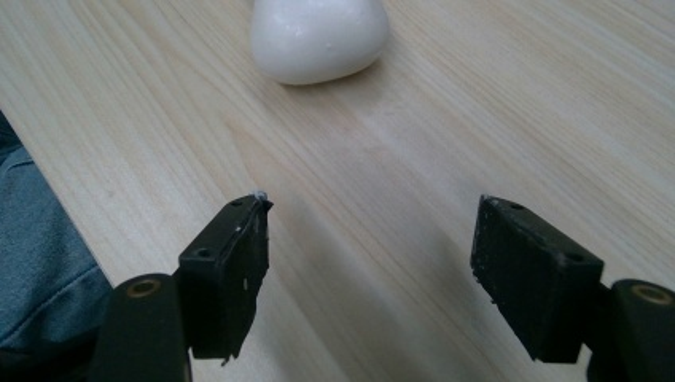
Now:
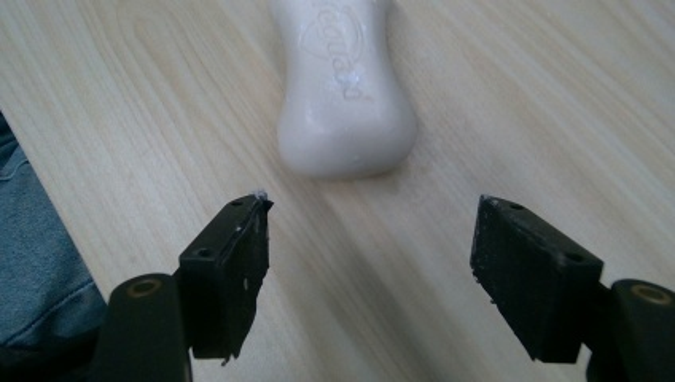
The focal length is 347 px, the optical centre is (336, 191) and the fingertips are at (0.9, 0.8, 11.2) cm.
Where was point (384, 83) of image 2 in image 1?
out of view
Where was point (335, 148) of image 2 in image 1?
[305, 38]
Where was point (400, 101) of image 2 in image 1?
out of view
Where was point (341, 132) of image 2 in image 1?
[309, 20]
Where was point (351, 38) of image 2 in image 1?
out of view
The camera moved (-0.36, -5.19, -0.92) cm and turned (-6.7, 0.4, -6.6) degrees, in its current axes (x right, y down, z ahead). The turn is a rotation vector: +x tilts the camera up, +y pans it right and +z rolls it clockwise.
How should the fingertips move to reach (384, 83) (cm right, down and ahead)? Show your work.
In image 1: out of view, so can't triangulate
Depth ~ 12.0 cm
Right of the camera = (x - centre x) * depth / focal length = (384 - 336) * 12.0 / 347 = 1.7 cm
Down from the camera = (y - centre y) * depth / focal length = (83 - 191) * 12.0 / 347 = -3.7 cm
Offset = (right, down, depth) - fingertips = (1.7, -3.7, 12.0) - (0.9, 0.8, 11.2) = (0.8, -4.5, 0.8) cm
Would the fingertips close on that exact spot? no
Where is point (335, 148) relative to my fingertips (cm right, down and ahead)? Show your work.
In image 1: (305, 38)
Lens distortion: small
Without the rotation = (305, 38) rotated by (6.7, -0.4, 6.6) degrees = (322, -16)
Shift in y = -16 - 148 = -164 px
Pixels from centre = -16 - 191 = -207 px
Depth = (focal length * move down - pixels from centre * move ahead) / shift = (347 * (-5.19) - (-207) * (-0.92)) / (-164) = (-1800.93 - 190.44) / (-164) = -1991.37 / (-164) = 12.1 cm
Right of the camera = (x - centre x) * depth / focal length = (335 - 336) * 12.1 / 347 = 0.0 cm
Down from the camera = (y - centre y) * depth / focal length = (148 - 191) * 12.1 / 347 = -1.5 cm
Offset = (right, down, depth) - fingertips = (0.0, -1.5, 12.1) - (0.9, 0.8, 11.2) = (-0.9, -2.3, 0.9) cm
Would the fingertips close on that exact spot? no
